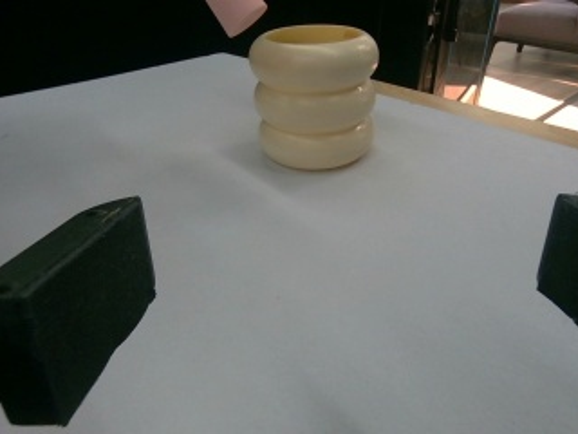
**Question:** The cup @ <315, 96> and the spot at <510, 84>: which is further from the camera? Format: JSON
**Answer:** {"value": "spot at <510, 84>"}

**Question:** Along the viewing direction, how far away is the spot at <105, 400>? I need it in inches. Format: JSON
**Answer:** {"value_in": 6.9}

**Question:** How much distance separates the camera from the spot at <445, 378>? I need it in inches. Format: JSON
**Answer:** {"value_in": 6.6}

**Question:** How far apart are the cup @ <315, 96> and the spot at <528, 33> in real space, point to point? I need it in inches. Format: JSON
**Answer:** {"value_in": 119.0}

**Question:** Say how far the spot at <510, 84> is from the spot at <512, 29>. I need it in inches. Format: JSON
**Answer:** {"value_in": 14.7}

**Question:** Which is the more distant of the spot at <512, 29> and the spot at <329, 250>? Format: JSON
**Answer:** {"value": "spot at <512, 29>"}

